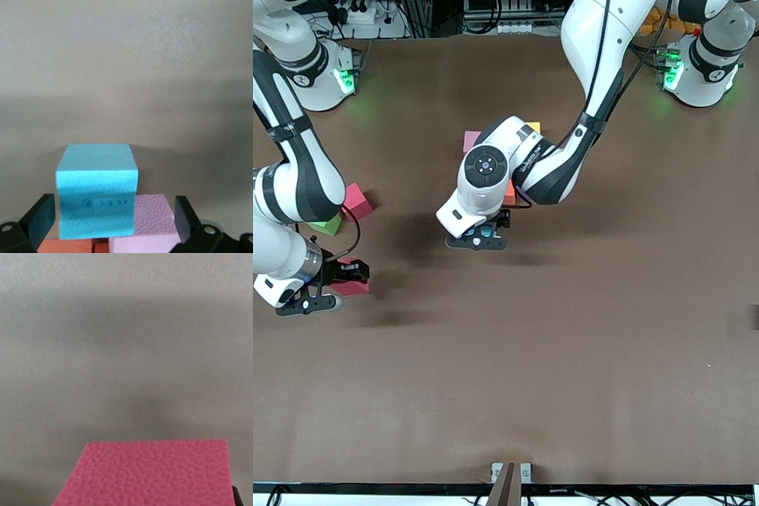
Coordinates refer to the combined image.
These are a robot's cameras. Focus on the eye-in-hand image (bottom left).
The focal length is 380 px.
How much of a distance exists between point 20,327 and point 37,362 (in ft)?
0.09

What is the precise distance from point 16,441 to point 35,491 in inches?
1.57

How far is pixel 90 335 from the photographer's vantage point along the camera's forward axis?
0.819 feet

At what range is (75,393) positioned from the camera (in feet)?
0.86

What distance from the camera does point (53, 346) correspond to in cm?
26.0

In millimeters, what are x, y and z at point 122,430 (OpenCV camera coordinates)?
(-2, 34, 256)

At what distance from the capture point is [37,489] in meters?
0.29

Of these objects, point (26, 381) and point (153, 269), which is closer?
point (153, 269)

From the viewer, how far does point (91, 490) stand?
0.13 metres

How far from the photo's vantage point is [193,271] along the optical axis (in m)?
0.22

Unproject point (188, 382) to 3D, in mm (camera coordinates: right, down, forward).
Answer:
(39, 2, 235)

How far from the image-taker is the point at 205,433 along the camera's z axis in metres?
0.24

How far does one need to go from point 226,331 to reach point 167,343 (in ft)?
0.12

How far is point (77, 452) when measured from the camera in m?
0.27

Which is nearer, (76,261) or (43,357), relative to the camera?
(76,261)

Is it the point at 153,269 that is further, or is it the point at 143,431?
the point at 143,431

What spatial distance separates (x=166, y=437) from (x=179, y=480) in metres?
0.12

